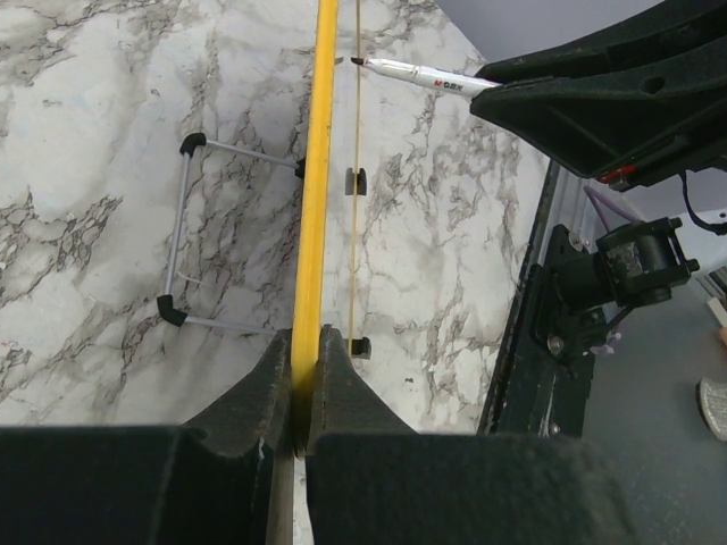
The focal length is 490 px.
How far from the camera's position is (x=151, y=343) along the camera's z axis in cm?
32.5

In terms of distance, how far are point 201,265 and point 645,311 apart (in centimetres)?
67.6

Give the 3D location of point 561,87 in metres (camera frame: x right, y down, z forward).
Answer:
(0.095, -0.089, 0.243)

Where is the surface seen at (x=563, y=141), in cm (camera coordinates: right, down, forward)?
(10.7, -7.0, 27.1)

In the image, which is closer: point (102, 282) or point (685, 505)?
point (102, 282)

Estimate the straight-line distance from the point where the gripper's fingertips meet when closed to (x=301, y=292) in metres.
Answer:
0.033

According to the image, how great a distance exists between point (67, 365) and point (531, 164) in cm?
62.5

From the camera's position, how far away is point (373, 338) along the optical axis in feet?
1.445

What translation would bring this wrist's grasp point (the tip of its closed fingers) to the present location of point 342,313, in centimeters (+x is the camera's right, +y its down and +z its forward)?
(-0.2, 1.6, 28.1)

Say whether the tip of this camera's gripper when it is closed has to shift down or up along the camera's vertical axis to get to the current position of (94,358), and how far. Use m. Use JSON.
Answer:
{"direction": "down", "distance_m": 0.034}

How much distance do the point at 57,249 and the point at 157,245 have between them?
0.213 ft

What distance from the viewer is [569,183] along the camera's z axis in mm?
744

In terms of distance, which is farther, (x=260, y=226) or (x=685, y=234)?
(x=685, y=234)

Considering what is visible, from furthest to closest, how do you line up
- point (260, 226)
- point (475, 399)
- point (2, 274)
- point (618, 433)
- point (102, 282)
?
point (618, 433)
point (475, 399)
point (260, 226)
point (102, 282)
point (2, 274)

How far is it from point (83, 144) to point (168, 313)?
0.450 feet

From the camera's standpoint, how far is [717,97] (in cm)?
21.9

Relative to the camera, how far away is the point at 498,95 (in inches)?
9.98

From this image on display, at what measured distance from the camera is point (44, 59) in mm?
343

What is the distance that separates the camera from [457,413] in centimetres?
47.1

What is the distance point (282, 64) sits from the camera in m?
0.485

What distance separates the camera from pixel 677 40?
0.230 meters

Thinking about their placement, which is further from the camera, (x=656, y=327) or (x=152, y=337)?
(x=656, y=327)

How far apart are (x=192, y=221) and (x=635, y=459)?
0.592 m

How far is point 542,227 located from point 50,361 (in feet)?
1.895

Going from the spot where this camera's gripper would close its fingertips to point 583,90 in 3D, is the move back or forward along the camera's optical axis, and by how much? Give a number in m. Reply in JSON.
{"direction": "forward", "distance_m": 0.090}

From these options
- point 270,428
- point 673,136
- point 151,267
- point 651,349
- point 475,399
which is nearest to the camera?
point 270,428

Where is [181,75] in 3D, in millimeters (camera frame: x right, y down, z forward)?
(-155, -167, 409)
